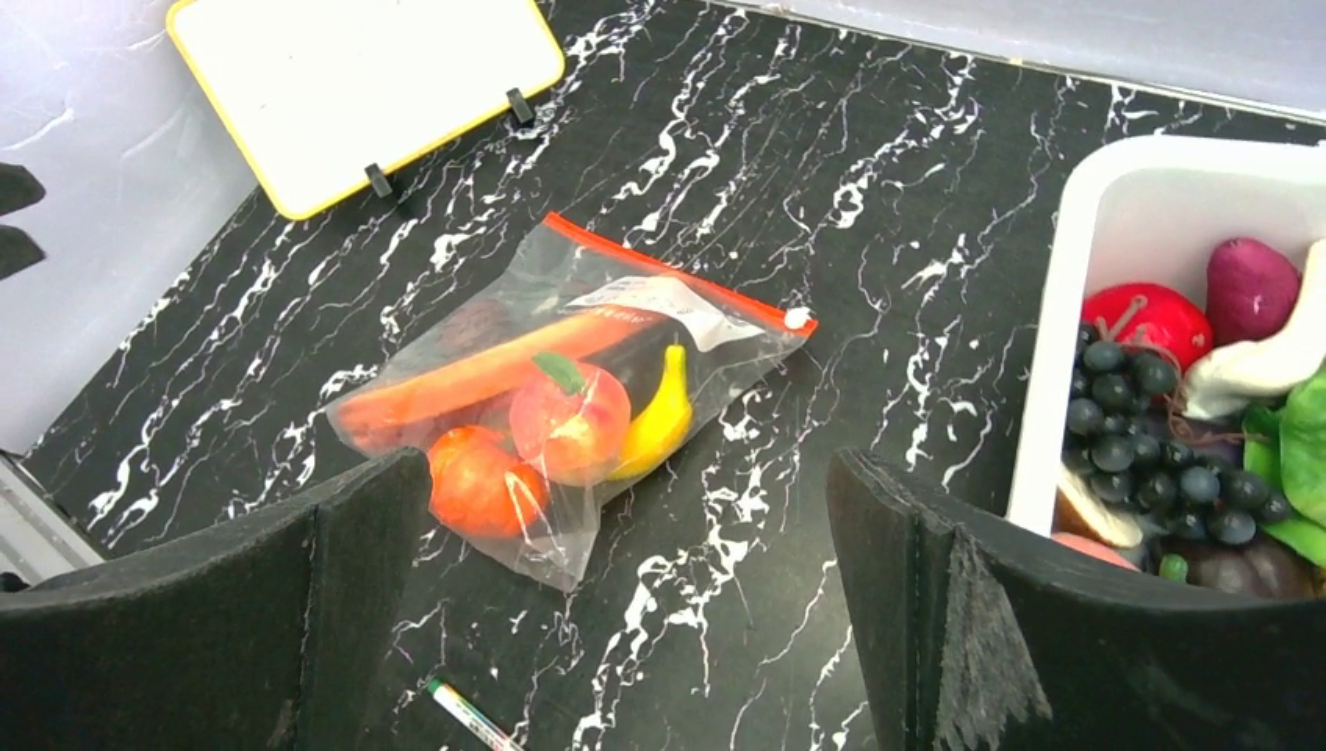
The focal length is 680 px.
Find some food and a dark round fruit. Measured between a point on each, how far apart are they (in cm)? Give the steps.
Food: pixel (573, 402), depth ≈ 39.0 cm
Dark round fruit: pixel (1084, 421), depth ≈ 34.3 cm
Difference across the image ≈ 26.7 cm
Depth difference = 39.0 − 34.3 = 4.7 cm
Straight-line distance = √(difference across the image² + depth difference²) = √(26.7² + 4.7²) = 27.1 cm
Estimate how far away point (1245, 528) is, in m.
0.326
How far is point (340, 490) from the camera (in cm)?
11.0
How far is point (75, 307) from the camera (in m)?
0.629
